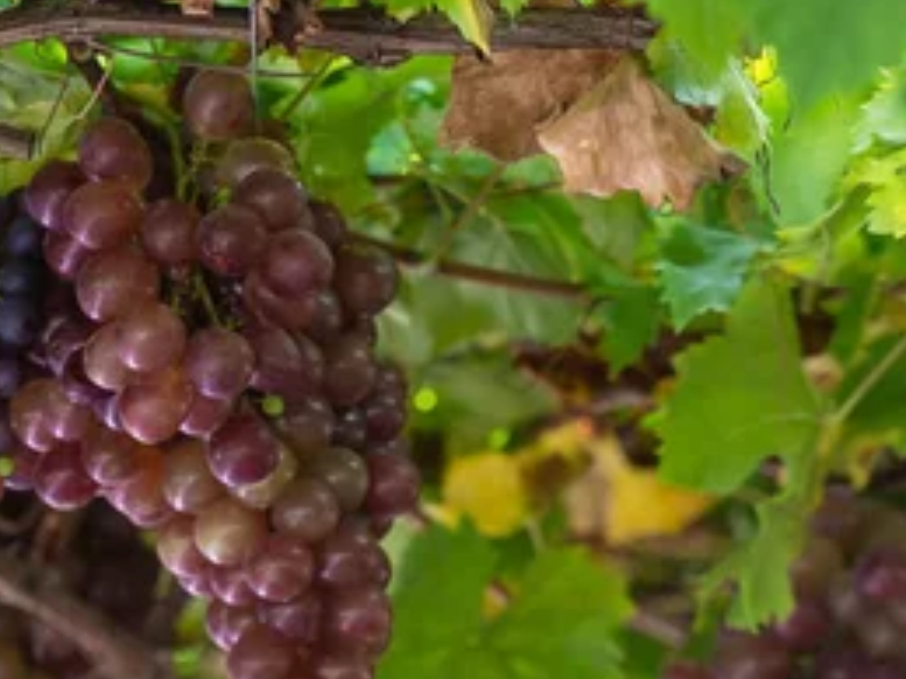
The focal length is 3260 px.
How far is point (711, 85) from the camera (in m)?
1.102
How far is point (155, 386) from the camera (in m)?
1.090
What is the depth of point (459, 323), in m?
1.431
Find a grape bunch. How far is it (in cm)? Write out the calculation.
Position in the image: (187, 390)
Edge pixels: (33, 187), (376, 656)
Size in pixels = sqrt((376 - 33)^2 + (656 - 187)^2) = 581 px
True size: about 20.1 cm
Depth = focal length * true size / size in pixels = 3260 * 20.1 / 581 = 112.8 cm
